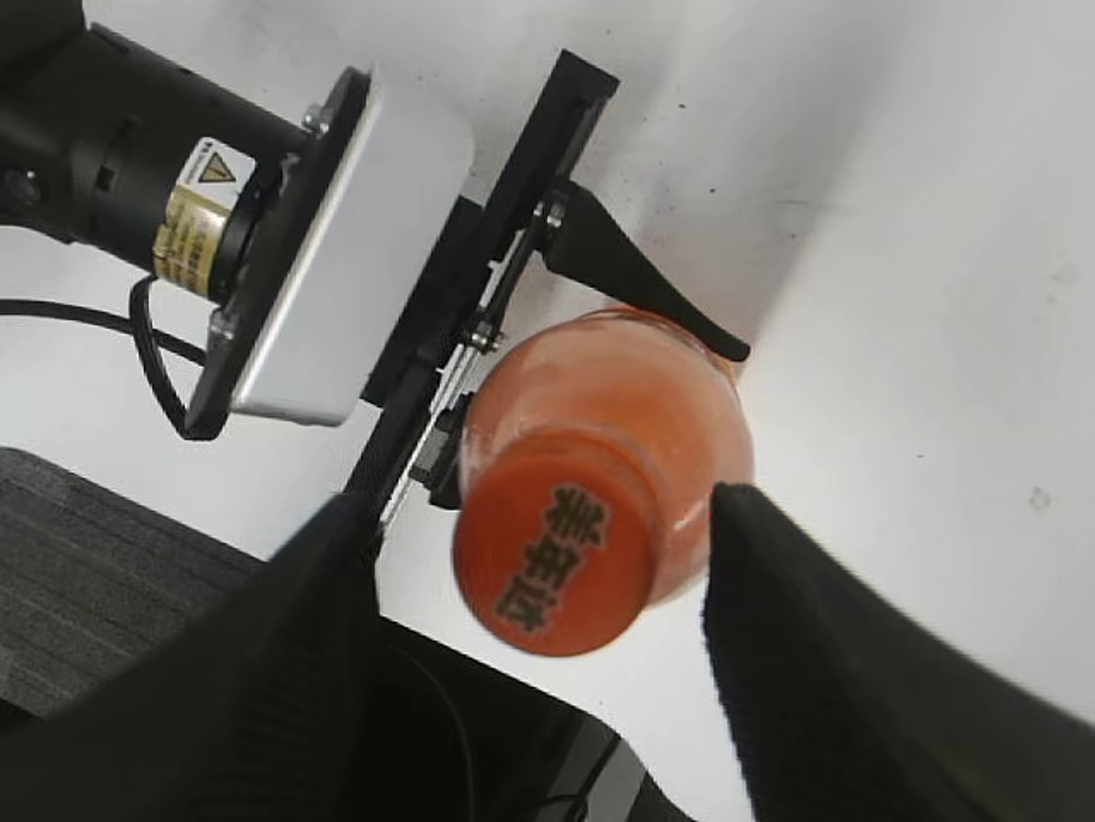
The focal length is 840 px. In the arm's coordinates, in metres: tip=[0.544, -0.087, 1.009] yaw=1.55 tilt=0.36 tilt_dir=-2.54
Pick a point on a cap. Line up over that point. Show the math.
Cap: at (556, 545)
Spot straight below the gripper: (543, 556)
Offset right in the picture ≈ 0.003 m
Offset up in the picture ≈ 0.005 m
Picture right, in the arm's axes = (cos(yaw), sin(yaw)) = (cos(1.55), sin(1.55)) = (0.021, 1.000)
Picture up, in the arm's axes = (-sin(yaw), cos(yaw)) = (-1.000, 0.021)
Move = offset right × picture right + offset up × picture up = 0.003 × (0.021, 1.000) + 0.005 × (-1.000, 0.021) = (-0.005, 0.003) m
Target = tip + move = (0.544, -0.087) + (-0.005, 0.003) = (0.539, -0.084) m
Length of the move = √((-0.005)² + 0.003²) = 0.006 m
Already lined up (within 0.02 m)? 0.006 < 0.02, so yes
